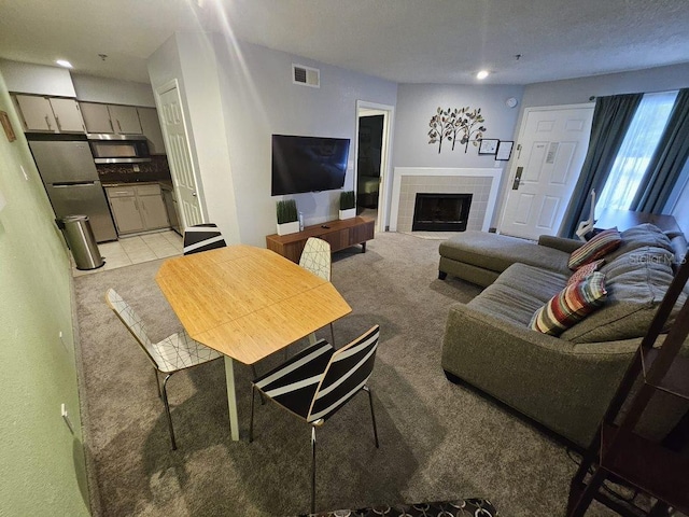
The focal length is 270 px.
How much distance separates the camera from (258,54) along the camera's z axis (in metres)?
2.80

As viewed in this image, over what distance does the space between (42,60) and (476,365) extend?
582 cm

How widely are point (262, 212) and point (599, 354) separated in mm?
3230

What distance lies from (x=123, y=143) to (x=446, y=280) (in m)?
5.65

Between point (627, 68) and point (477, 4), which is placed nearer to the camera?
point (477, 4)

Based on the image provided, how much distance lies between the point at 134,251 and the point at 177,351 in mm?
3362

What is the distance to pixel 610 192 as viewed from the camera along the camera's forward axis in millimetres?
3717

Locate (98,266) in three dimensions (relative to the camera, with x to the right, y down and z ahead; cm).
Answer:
(-319, 10, 345)

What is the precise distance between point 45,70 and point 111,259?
266 cm

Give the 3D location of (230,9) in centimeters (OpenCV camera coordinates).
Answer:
(-87, -191, 204)

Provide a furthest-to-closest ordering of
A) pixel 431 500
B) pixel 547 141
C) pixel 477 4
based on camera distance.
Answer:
pixel 547 141
pixel 477 4
pixel 431 500

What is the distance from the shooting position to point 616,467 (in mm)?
927

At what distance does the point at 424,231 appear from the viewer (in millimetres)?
5098

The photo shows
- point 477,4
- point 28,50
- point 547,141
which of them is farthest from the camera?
point 547,141

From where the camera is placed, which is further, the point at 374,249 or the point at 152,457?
the point at 374,249

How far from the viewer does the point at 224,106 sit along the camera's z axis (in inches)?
108

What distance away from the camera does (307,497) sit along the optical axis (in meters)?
1.24

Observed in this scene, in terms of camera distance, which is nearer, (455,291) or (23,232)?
(23,232)

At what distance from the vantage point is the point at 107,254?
3.86 meters

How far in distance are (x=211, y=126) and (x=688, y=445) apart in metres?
3.97

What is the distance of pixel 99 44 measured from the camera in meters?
2.74

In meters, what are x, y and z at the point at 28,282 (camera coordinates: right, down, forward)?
(-1.62, 0.12, 1.37)

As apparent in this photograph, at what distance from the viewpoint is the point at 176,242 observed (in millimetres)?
4297
